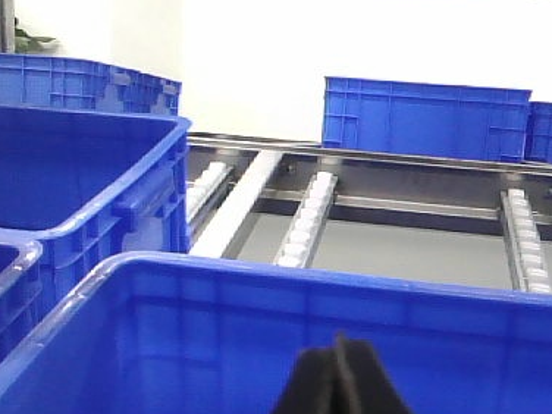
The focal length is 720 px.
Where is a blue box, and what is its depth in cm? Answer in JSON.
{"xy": [382, 116], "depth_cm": 150.9}
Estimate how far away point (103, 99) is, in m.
1.696
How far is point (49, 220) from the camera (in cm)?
89.3
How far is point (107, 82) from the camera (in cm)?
171.3
